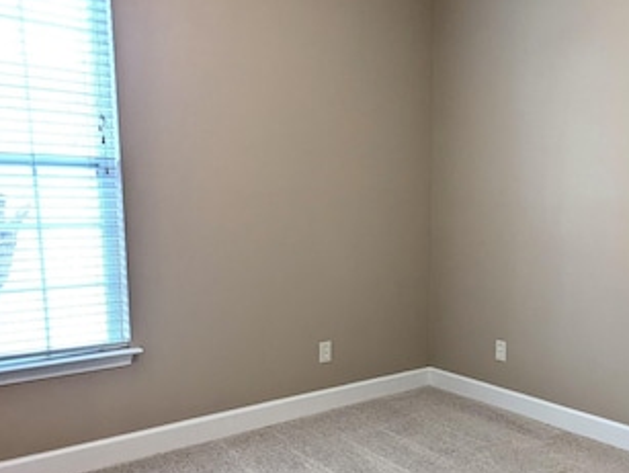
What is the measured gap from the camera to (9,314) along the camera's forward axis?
2.85 meters

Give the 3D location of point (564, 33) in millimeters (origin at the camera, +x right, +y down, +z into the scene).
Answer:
(1267, -1025, 3136)

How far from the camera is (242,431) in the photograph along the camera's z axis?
339 cm

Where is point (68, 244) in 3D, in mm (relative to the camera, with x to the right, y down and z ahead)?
(-998, 49, 2961)

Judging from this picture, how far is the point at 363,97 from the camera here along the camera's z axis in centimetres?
370

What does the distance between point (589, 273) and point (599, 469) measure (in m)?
0.97

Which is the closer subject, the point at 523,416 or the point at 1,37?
the point at 1,37

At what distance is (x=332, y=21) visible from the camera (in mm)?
3564

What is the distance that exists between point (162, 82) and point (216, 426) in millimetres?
1662

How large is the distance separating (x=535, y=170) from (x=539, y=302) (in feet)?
2.34

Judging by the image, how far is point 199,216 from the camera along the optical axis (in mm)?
3237

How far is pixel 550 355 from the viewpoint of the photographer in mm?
3266

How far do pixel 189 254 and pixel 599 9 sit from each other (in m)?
2.29

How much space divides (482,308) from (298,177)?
4.29 feet

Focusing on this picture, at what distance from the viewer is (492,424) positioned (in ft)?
10.8

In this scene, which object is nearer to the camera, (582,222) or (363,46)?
(582,222)

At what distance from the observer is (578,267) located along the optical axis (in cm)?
310

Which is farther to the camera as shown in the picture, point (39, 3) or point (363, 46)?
point (363, 46)

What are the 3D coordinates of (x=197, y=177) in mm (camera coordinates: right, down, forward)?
(-519, -268, 3224)

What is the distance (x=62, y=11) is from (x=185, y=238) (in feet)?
3.39

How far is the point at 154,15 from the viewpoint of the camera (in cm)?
309
